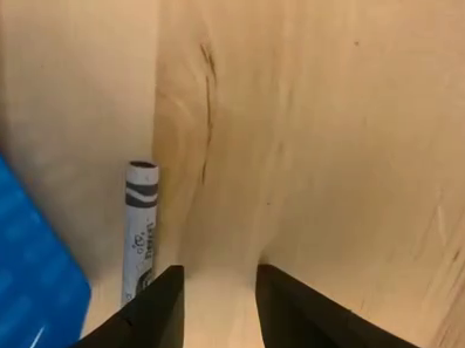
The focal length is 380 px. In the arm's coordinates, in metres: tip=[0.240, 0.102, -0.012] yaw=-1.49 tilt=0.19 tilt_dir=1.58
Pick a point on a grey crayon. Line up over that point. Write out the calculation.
Grey crayon: at (139, 232)
Spot straight below the gripper: (227, 277)
Gap right in the image ≈ -0.023 m
Gap up in the image ≈ 0.015 m
Image right, in the arm's axes = (cos(yaw), sin(yaw)) = (cos(-1.49), sin(-1.49)) = (0.081, -0.997)
Image up, in the arm's axes = (-sin(yaw), cos(yaw)) = (0.997, 0.081)
Move = gap right × image right + gap up × image up = -0.023 × (0.081, -0.997) + 0.015 × (0.997, 0.081) = (0.013, 0.024) m
Target = tip + move = (0.240, 0.102) + (0.013, 0.024) = (0.253, 0.126) m
Distance to move = √(0.013² + 0.024²) = 0.027 m
Already lined up (within 0.02 m)? 0.027 ≥ 0.02, so no
